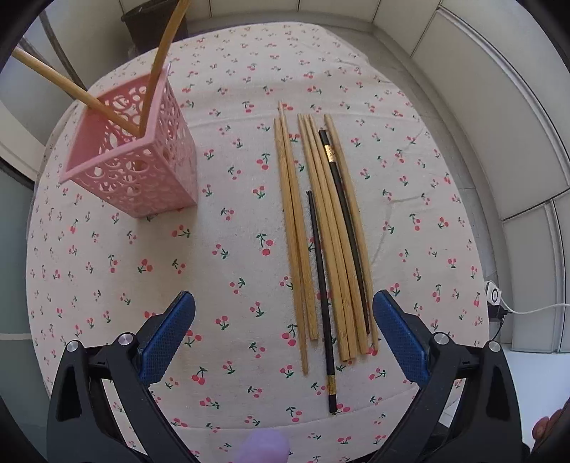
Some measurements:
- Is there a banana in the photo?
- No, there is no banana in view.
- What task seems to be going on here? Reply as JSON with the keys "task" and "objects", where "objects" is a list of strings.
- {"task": "sorting or moving sticks between the table and a container", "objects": ["light wooden-looking sticks", "black sticks", "pink container"]}
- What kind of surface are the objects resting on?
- They are on a round table covered with a white cloth that has a small red floral print.
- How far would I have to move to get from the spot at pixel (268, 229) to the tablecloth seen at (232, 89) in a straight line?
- ~17.4 cm
